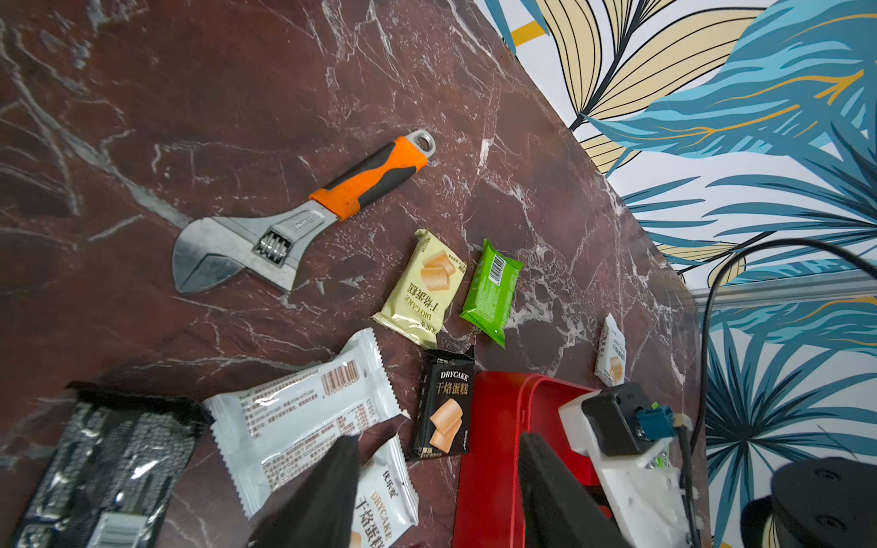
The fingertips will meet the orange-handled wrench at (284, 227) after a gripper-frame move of 3.5 inches to the left, 1.1 inches up and 4.4 inches forward.
